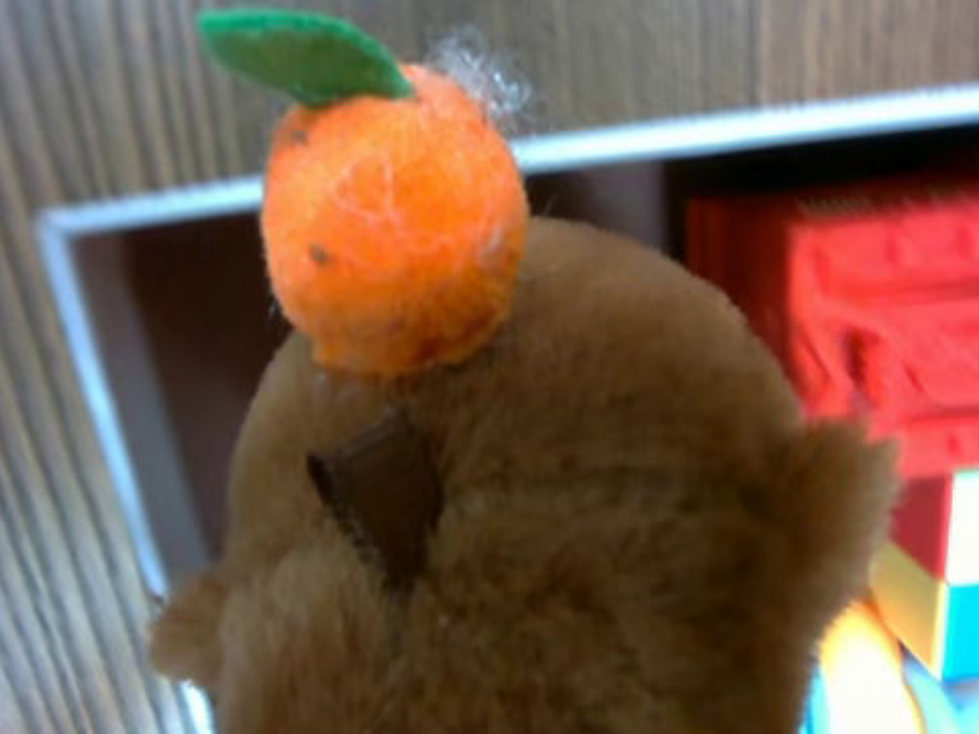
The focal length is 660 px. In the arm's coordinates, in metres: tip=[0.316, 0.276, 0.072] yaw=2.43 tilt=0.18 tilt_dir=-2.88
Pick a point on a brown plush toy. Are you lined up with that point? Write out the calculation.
Brown plush toy: at (623, 573)
Going straight down, the gripper lands at: (484, 411)
Gap right in the image ≈ 0.009 m
Gap up in the image ≈ 0.020 m, after correcting for the viewing angle (in raw pixels, the point is below the landing spot)
Image right, in the arm's axes = (cos(yaw), sin(yaw)) = (cos(2.43), sin(2.43)) = (-0.757, 0.653)
Image up, in the arm's axes = (-sin(yaw), cos(yaw)) = (-0.653, -0.757)
Move = gap right × image right + gap up × image up = 0.009 × (-0.757, 0.653) + 0.020 × (-0.653, -0.757) = (-0.020, -0.009) m
Goal = tip + move = (0.316, 0.276) + (-0.020, -0.009) = (0.296, 0.267) m
Length of the move = √((-0.020)² + (-0.009)²) = 0.022 m
Lined up (within 0.02 m)? 0.022 ≥ 0.02, so no
